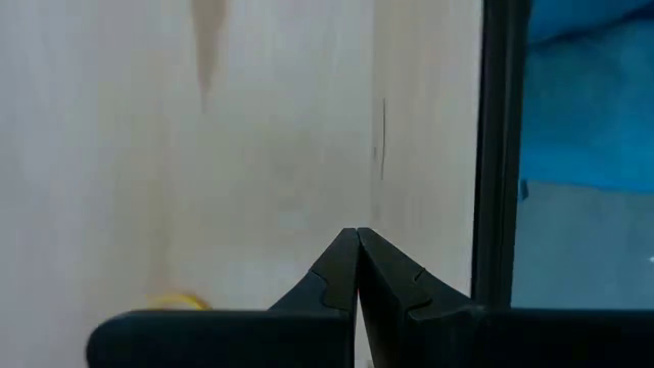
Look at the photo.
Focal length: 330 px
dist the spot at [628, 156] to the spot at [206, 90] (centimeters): 37
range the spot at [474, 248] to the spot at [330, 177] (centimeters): 8
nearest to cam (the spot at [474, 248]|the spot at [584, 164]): spot at [474, 248]
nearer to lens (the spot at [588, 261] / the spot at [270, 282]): spot at [270, 282]
